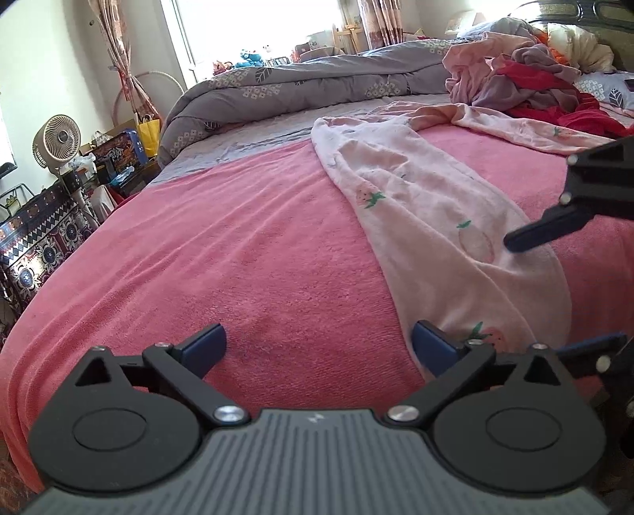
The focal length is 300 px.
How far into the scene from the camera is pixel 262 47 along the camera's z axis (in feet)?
8.320

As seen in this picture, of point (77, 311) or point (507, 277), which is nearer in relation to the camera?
point (507, 277)

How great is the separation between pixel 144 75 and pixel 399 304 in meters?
2.852

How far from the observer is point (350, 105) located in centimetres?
91.7

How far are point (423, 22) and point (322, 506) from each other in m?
3.030

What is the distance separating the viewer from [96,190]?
1377 millimetres

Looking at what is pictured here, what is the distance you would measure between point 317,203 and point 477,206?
0.145m

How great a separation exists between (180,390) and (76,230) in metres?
1.610

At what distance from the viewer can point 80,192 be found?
3.732 ft

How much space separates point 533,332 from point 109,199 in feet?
6.398

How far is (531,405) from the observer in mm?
48

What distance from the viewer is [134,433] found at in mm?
43

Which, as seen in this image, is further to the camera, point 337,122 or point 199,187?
point 337,122

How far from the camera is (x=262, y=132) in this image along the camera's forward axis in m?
0.811

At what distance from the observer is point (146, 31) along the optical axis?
1697mm

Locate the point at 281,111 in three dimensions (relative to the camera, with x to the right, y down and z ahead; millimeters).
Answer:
(-142, -532, 1009)

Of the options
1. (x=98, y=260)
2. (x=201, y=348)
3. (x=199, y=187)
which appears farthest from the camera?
(x=199, y=187)

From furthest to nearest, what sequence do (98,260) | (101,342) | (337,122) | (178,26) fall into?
(178,26), (337,122), (98,260), (101,342)

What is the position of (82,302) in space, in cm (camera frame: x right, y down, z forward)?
(-22.4, 4.6, 21.0)

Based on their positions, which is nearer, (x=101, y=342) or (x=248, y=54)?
(x=101, y=342)

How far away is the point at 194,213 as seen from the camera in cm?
33.7

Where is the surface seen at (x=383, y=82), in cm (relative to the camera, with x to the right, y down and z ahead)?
(23.8, -63.6, 95.1)

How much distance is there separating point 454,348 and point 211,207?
324 mm
